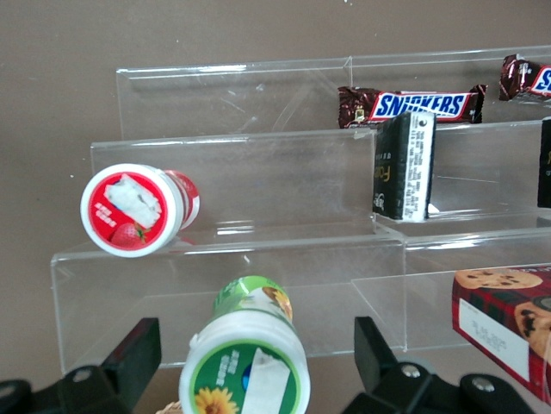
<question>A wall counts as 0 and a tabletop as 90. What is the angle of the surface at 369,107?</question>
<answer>Roughly 72°</answer>
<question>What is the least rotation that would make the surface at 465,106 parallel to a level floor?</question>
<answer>Roughly 9°</answer>
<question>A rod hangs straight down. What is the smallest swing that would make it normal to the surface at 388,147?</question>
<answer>Roughly 87°</answer>
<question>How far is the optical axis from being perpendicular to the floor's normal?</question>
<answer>Roughly 86°</answer>
